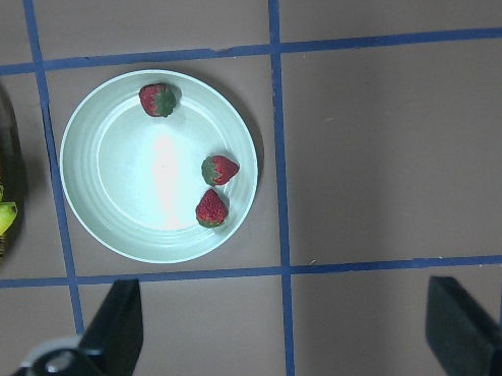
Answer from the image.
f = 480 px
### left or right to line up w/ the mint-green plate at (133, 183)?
Left.

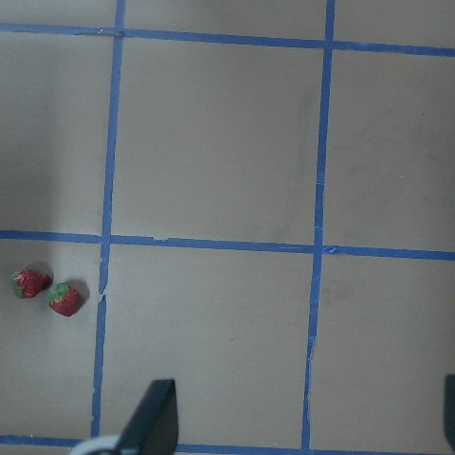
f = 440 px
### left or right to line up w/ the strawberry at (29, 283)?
Left.

